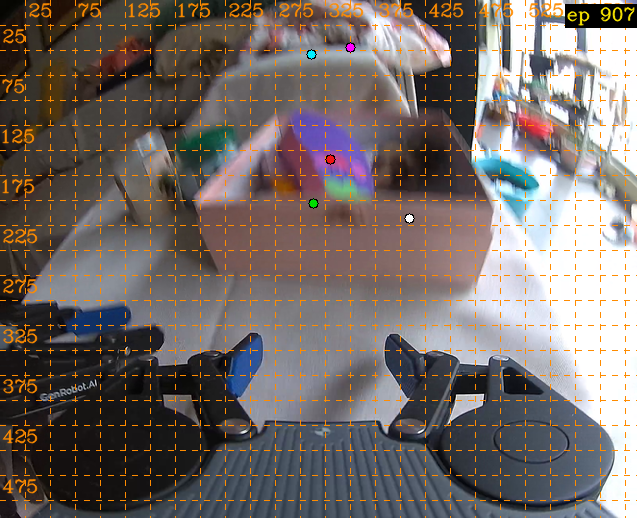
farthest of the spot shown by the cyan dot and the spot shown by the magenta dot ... The spot shown by the magenta dot
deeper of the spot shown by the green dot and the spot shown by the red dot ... The spot shown by the red dot
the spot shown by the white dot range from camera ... 17 cm
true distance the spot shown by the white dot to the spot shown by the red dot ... 9 cm
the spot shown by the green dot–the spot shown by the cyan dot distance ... 32 cm
